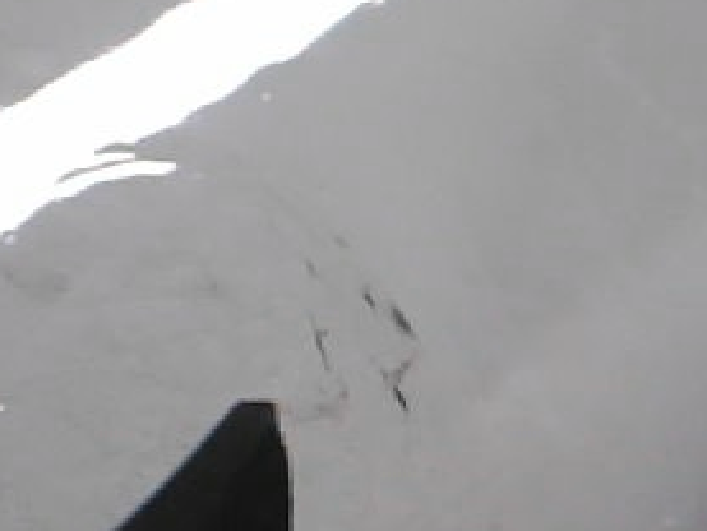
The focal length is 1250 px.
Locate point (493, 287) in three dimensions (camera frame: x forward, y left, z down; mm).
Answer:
(244, -27, 4)

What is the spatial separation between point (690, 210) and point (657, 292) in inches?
0.80

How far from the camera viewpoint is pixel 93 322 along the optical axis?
23.1 cm

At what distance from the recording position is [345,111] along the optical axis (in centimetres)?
25.2

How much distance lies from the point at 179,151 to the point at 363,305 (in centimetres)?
4.6

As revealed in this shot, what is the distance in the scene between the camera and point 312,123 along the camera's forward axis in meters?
0.25

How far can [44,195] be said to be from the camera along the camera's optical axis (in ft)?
0.78

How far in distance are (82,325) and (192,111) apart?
46mm

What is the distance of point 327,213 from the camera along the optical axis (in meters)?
0.24

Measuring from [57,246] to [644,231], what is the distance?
0.11m

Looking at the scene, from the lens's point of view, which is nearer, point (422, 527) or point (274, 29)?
point (422, 527)

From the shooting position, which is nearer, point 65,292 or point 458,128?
point 65,292

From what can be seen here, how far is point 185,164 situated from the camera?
0.24 metres

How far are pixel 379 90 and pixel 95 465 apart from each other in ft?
0.29

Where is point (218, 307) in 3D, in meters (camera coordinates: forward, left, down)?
(0.235, 0.024, 0.007)

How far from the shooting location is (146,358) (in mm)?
230

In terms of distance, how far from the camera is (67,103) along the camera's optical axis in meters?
0.24

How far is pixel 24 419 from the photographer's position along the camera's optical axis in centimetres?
22.5

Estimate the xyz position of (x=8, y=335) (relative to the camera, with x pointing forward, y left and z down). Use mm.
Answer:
(229, 59, 11)

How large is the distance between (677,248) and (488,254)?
40 mm
